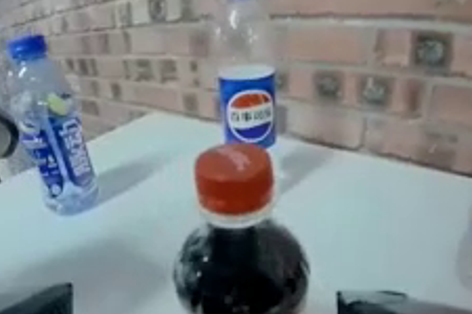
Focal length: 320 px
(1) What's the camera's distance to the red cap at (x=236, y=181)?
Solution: Depth: 10.7cm.
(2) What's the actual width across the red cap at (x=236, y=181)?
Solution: About 2.7cm.
